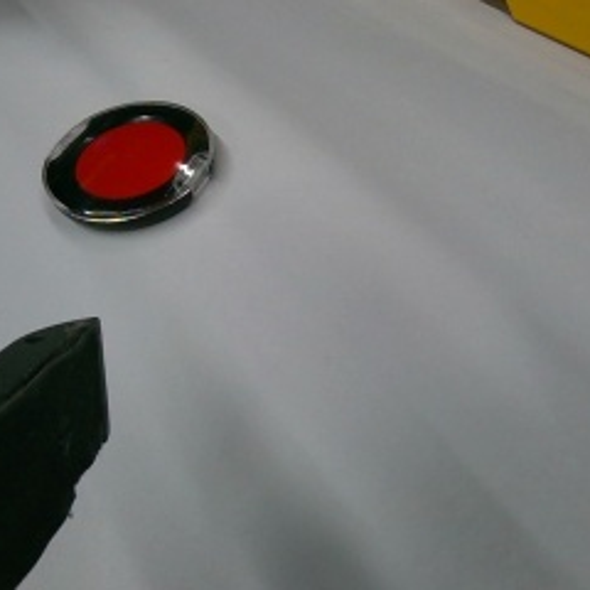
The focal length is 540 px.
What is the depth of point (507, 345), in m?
0.147
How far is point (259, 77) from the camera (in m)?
0.229
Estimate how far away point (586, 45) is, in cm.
22.0
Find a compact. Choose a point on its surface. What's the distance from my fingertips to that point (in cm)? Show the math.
Where the fingertips would meet: pixel (353, 325), depth ≈ 11.2 cm
Compact: pixel (129, 163), depth ≈ 19.2 cm
Forward = object depth - fingertip depth = 19.2 - 11.2 = 8.0 cm
Right of the fingertips ≈ -7.4 cm
Down from the fingertips ≈ -5.4 cm
Total distance = √(forward² + right² + down²) = √(8.0² + (-7.4)² + (-5.4)²) = 12.2 cm
